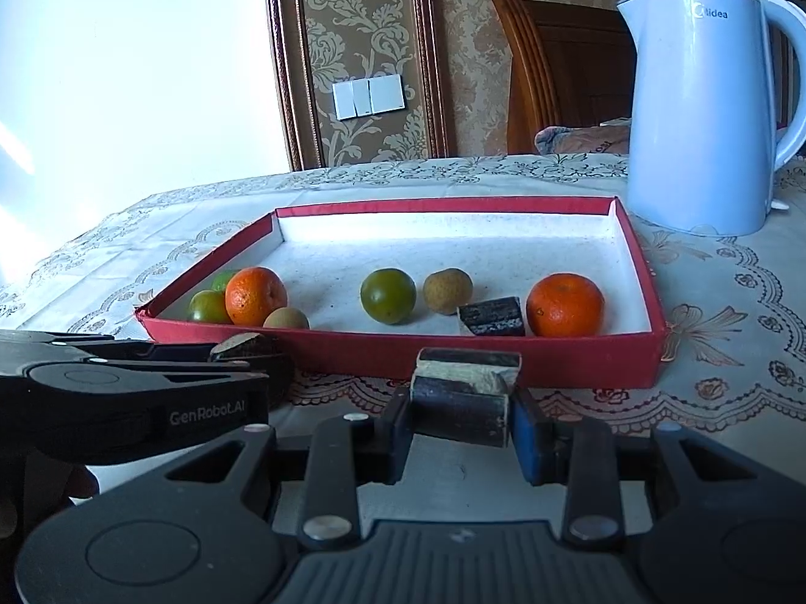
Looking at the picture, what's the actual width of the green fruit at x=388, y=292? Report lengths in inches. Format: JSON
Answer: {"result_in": 1.3}
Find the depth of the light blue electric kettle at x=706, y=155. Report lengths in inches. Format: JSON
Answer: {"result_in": 13.5}
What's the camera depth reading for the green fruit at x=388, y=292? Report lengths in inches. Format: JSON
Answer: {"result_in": 10.3}
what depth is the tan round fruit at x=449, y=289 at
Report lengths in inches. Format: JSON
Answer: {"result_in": 10.5}
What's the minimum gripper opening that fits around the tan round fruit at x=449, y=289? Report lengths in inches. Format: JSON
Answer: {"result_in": 1.2}
